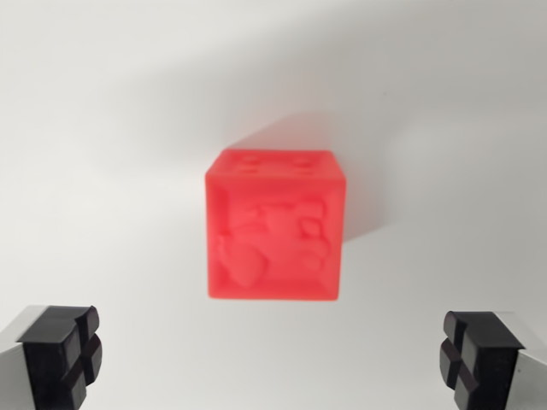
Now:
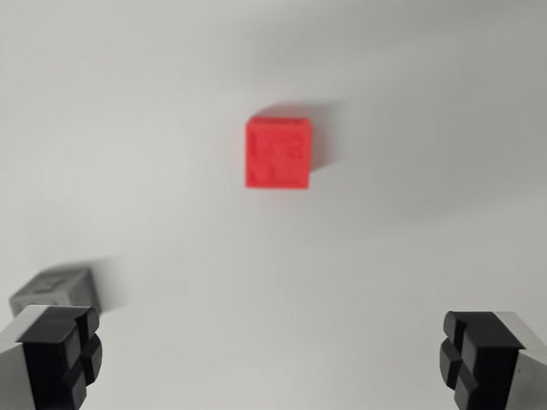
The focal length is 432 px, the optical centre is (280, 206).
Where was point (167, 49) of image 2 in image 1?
[59, 21]
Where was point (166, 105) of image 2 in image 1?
[63, 129]
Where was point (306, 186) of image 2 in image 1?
[334, 296]
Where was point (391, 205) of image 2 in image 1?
[483, 301]
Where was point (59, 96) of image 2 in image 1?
out of view
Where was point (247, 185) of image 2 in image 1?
[213, 296]
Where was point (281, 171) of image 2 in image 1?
[283, 265]
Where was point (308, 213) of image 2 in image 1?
[331, 316]
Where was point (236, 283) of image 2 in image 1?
out of view
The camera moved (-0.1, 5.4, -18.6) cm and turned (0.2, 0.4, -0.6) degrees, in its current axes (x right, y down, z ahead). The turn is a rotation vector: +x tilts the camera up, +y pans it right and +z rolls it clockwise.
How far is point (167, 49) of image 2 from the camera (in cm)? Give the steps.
Match in image 1: (59, 21)
Lens distortion: small
Without the rotation = (59, 21) rotated by (-0.2, -0.4, 0.6) degrees = (57, 20)
Shift in x = 57 - 167 = -110 px
Pixels from centre = 57 - 280 = -223 px
Depth = (focal length * move right - pixels from centre * move ahead) / shift = (432 * (-0.1) - (-223) * (-18.6)) / (-110) = (-43.2 - 4147.8) / (-110) = -4191 / (-110) = 38.1 cm
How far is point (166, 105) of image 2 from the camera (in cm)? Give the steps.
Match in image 1: (63, 129)
Lens distortion: small
Without the rotation = (63, 129) rotated by (-0.2, -0.4, 0.6) degrees = (60, 128)
Shift in x = 60 - 166 = -106 px
Pixels from centre = 60 - 280 = -220 px
Depth = (focal length * move right - pixels from centre * move ahead) / shift = (432 * (-0.1) - (-220) * (-18.6)) / (-106) = (-43.2 - 4092) / (-106) = -4135.2 / (-106) = 39.0 cm
